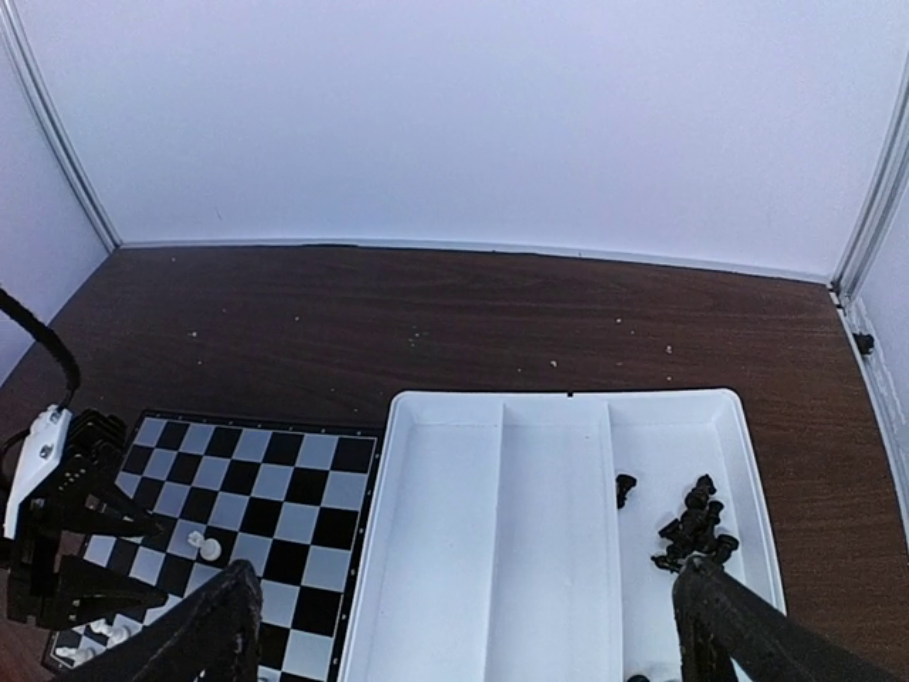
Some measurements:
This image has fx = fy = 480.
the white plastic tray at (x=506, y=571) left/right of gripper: right
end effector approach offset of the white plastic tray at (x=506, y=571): 5.9in
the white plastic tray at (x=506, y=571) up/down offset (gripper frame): down: 7.1in
